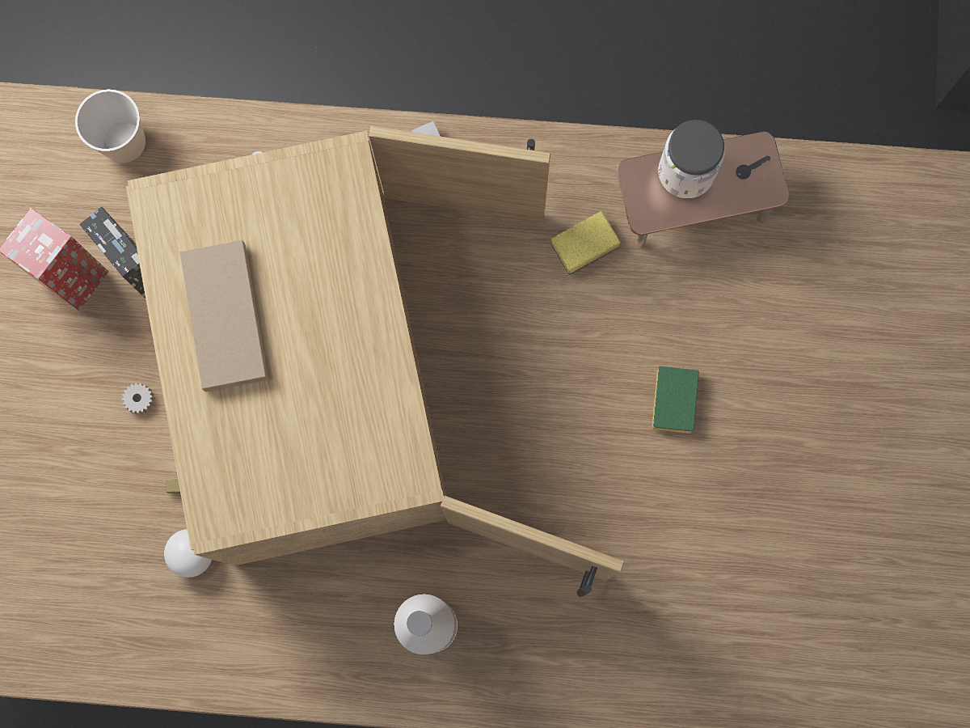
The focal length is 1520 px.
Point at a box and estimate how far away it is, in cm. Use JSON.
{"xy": [223, 315], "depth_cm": 189.1}
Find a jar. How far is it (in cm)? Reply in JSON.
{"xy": [691, 158], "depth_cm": 201.5}
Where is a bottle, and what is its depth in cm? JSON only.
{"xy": [425, 624], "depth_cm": 182.7}
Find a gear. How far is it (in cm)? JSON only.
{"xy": [134, 394], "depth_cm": 216.7}
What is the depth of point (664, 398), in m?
2.151
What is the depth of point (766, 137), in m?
2.141
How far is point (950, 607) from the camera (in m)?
2.120
